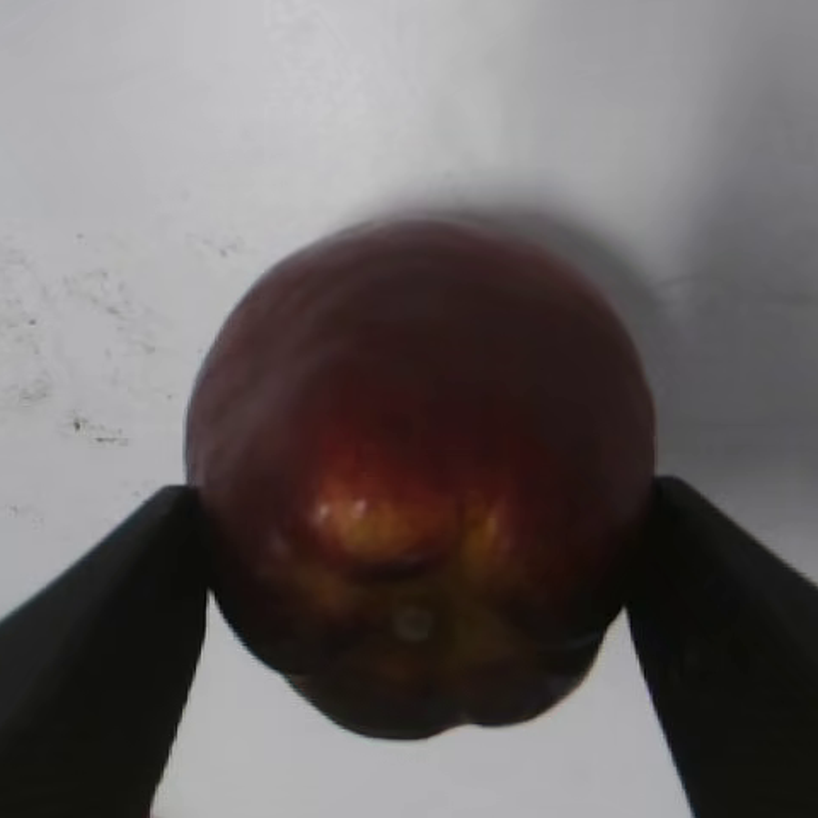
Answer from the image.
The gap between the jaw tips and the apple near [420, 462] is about 30 mm.
